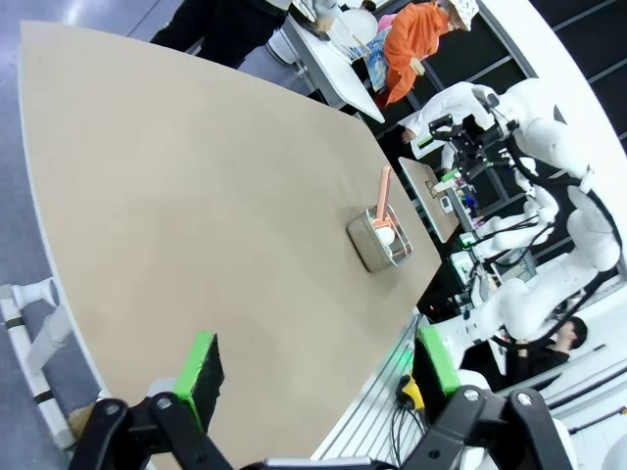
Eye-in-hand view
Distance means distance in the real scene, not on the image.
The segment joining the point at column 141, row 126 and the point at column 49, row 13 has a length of 1.79 m.
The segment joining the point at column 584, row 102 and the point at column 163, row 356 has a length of 4.79 m.
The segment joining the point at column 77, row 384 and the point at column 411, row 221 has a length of 1.18 m.
